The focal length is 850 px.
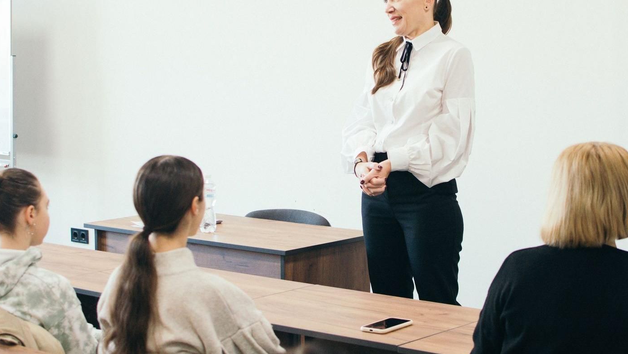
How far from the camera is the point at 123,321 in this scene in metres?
1.88

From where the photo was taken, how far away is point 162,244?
194cm

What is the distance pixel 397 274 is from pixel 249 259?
2.33 feet

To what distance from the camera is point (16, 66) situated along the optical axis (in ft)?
20.1

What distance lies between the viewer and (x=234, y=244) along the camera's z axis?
337cm

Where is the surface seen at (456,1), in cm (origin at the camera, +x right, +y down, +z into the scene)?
(69, -85, 406)

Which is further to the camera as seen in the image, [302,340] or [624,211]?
[302,340]

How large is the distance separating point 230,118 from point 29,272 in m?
2.92

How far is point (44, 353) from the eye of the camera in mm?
2007

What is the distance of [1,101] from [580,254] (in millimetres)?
4734

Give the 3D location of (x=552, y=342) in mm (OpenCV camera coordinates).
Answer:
(466, 323, 1643)

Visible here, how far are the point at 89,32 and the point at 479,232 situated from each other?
3.01m

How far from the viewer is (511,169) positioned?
3947 millimetres

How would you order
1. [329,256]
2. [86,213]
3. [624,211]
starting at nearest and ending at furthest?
[624,211], [329,256], [86,213]

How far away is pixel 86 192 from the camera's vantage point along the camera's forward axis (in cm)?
577

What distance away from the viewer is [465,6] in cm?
403

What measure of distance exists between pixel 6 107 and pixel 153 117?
1001mm

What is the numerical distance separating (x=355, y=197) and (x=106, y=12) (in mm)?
2201

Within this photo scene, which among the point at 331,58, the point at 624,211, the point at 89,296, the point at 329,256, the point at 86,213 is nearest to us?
the point at 624,211

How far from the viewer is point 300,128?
4.73 meters

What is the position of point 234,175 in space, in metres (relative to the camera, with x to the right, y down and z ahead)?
(-0.47, -0.01, 5.03)

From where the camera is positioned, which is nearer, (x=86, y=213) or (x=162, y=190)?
(x=162, y=190)

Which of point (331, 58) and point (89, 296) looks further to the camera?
point (331, 58)
